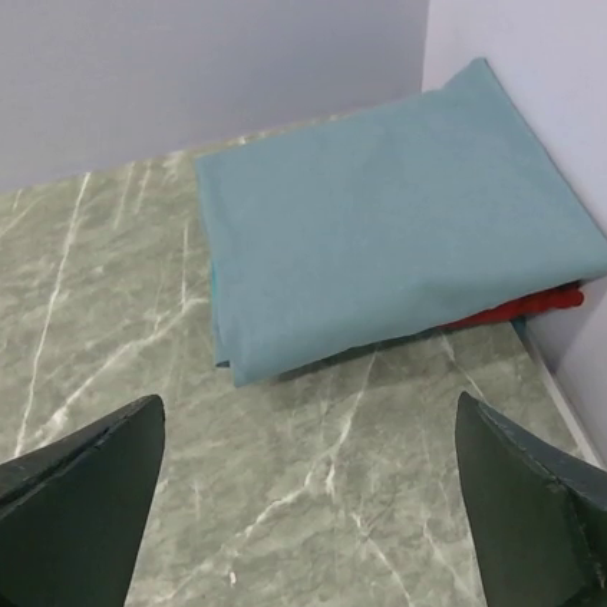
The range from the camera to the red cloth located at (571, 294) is 0.416 metres.
